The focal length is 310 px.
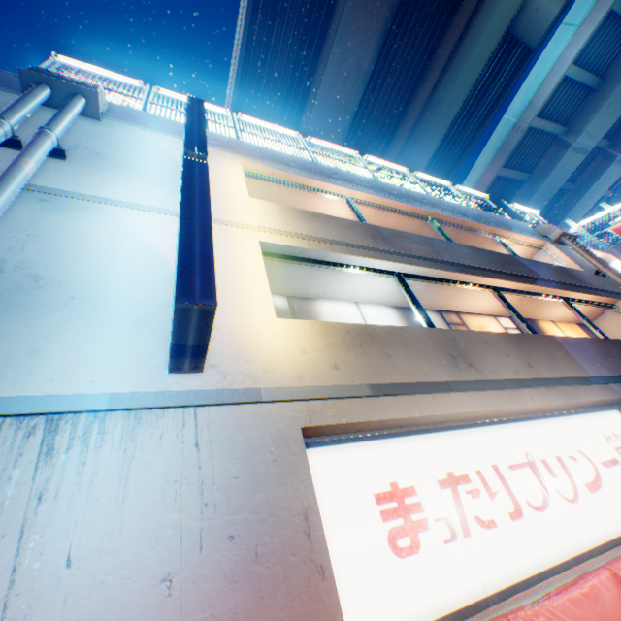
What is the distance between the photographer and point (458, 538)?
2.92m

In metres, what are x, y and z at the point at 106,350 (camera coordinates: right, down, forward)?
(-1.81, 0.36, 2.76)

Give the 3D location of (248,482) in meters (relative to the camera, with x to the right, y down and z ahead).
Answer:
(-0.48, 1.34, 2.42)

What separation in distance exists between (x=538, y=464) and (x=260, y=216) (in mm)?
5359

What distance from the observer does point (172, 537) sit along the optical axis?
80.1 inches

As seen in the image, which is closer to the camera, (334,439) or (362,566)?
(362,566)

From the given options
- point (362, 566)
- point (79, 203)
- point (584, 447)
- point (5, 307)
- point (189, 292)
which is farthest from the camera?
point (584, 447)

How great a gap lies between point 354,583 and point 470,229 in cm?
997

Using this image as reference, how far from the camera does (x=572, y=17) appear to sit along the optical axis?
773 inches

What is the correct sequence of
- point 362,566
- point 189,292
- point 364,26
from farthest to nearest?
point 364,26
point 362,566
point 189,292

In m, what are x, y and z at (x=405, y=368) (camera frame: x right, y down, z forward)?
(1.21, 0.74, 3.96)

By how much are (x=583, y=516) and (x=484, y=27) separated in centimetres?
2326

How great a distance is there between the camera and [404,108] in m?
20.6

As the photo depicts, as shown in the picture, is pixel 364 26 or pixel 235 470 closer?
pixel 235 470

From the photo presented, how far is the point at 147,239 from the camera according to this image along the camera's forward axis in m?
3.96

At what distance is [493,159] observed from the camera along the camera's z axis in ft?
81.1

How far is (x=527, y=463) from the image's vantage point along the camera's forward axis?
3867 mm

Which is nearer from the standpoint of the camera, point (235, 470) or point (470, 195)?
point (235, 470)

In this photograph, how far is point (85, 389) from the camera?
8.13ft

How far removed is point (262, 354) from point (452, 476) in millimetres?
2443

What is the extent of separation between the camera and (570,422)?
474 centimetres

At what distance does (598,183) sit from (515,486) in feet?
111

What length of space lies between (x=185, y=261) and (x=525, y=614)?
3.68 meters
